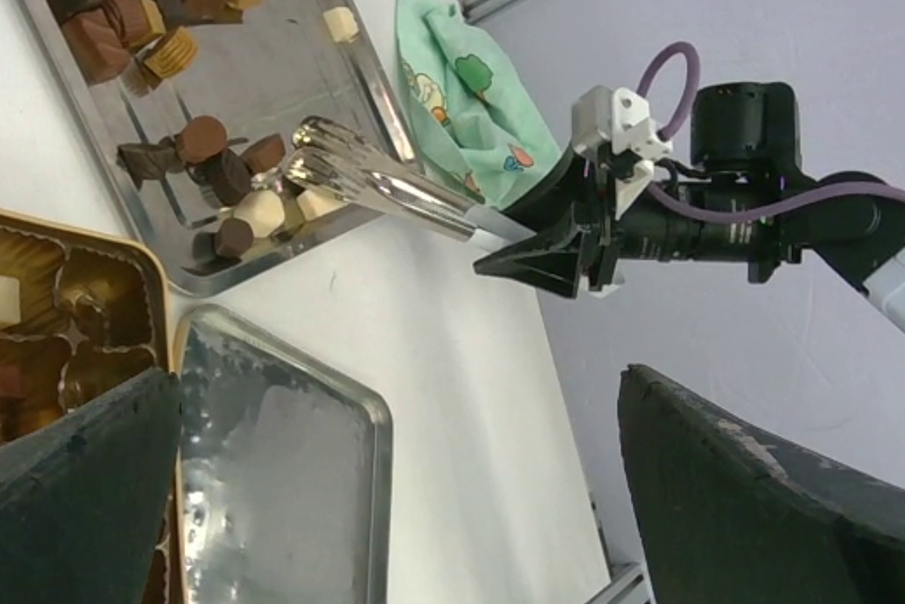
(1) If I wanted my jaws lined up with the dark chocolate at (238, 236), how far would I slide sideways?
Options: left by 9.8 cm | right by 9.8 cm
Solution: left by 9.8 cm
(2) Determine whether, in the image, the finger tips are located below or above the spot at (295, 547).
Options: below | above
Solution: above
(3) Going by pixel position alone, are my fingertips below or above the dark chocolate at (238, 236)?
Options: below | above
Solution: below
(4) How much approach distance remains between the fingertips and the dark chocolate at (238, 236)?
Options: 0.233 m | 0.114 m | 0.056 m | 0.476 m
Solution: 0.233 m
